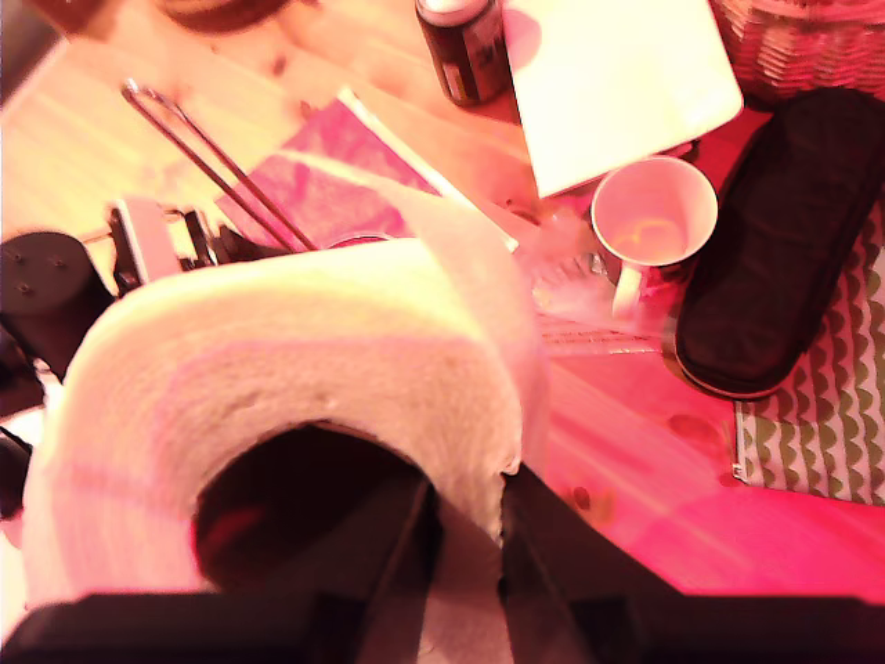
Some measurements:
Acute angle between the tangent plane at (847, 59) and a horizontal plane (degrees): 86
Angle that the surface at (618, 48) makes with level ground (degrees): 20
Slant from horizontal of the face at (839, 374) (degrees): 7
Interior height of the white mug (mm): 72
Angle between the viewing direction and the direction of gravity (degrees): 22
